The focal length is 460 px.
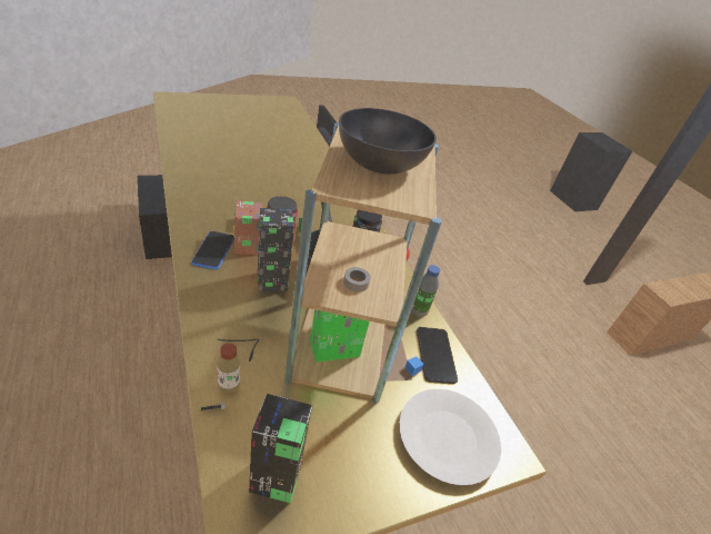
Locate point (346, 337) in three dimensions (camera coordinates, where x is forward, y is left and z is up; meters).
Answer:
(0.964, 0.020, -0.148)

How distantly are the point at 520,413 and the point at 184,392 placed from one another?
150.0 centimetres

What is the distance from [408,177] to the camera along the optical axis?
2.486ft

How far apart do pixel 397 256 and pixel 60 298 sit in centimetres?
193.8

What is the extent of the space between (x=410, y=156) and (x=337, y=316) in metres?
0.36

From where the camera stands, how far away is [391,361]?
34.04 inches

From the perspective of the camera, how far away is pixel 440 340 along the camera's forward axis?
3.634ft

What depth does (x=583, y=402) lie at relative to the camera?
2.24m

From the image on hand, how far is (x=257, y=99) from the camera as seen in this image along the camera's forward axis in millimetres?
2083

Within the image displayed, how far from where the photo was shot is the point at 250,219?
1.18 meters

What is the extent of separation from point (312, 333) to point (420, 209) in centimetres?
43.6

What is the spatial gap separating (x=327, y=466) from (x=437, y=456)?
213 mm

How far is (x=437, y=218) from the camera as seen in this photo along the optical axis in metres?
0.67

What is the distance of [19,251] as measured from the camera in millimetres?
2370

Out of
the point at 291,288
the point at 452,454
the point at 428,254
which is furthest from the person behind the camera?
the point at 291,288

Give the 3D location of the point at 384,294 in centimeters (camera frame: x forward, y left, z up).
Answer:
(86.2, -5.5, -5.1)

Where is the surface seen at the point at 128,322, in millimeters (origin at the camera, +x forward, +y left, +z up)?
(2144, 1064, -257)

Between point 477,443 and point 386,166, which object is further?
point 477,443

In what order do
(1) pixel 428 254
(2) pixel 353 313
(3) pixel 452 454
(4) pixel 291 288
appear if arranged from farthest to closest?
(4) pixel 291 288 > (3) pixel 452 454 > (2) pixel 353 313 > (1) pixel 428 254

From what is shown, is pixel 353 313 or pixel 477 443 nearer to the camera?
pixel 353 313

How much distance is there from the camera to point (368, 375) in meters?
0.99

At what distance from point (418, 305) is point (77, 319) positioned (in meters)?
1.73
